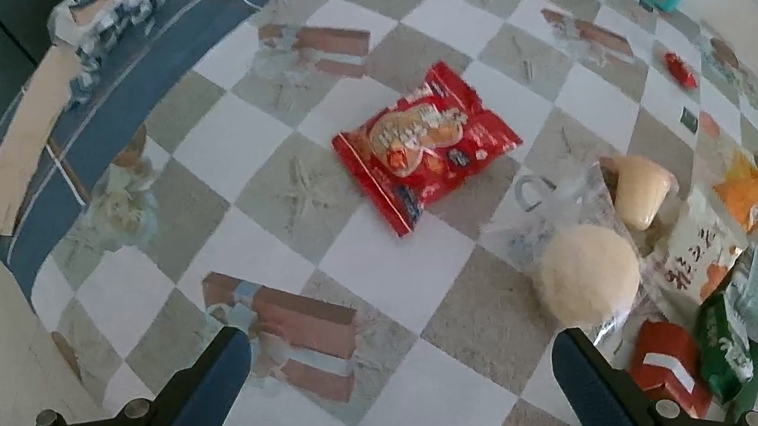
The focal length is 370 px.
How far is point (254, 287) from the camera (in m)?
0.19
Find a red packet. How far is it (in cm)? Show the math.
Pixel: (422, 146)
Opposite edges: (363, 191), (479, 99)
Apparent size = √((479 − 363)² + (191 − 99)²) = 148 px
True size ≈ 8.4 cm
Distance = focal length × true size / apparent size = 370 × 8.4 / 148 = 21.0 cm
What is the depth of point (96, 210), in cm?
20.1
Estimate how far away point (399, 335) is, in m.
0.19
